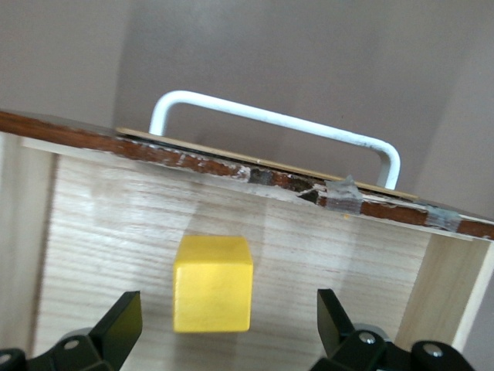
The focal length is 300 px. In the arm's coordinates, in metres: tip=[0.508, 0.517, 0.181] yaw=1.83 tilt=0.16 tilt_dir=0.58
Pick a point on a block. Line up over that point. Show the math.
Block: at (212, 282)
Spot straight below the gripper: (229, 278)
Gap right in the image: about -0.010 m
Gap up in the image: about -0.003 m
Image right, in the arm's axes = (cos(yaw), sin(yaw)) = (cos(1.83), sin(1.83)) = (-0.256, 0.967)
Image up, in the arm's axes = (-sin(yaw), cos(yaw)) = (-0.967, -0.256)
Move = gap right * image right + gap up * image up = -0.010 * (-0.256, 0.967) + (-0.003) * (-0.967, -0.256) = (0.005, -0.009) m
New position = tip + move = (0.508, 0.517) + (0.005, -0.009) = (0.513, 0.508) m
Distance to move = sqrt(0.005^2 + (-0.009)^2) = 0.010 m
Lined up before the move (within 0.02 m)? 0.010 < 0.02, so yes
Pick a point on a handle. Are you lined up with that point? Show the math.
Handle: at (276, 118)
Spot straight below the gripper: (229, 278)
Gap right in the image: about 0.033 m
Gap up in the image: about 0.092 m
Image right, in the arm's axes = (cos(yaw), sin(yaw)) = (cos(1.83), sin(1.83)) = (-0.256, 0.967)
Image up, in the arm's axes = (-sin(yaw), cos(yaw)) = (-0.967, -0.256)
Move = gap right * image right + gap up * image up = 0.033 * (-0.256, 0.967) + 0.092 * (-0.967, -0.256) = (-0.097, 0.008) m
New position = tip + move = (0.508, 0.517) + (-0.097, 0.008) = (0.411, 0.525) m
Distance to move = sqrt((-0.097)^2 + 0.008^2) = 0.097 m
Lined up (within 0.02 m)? 0.097 >= 0.02, so no
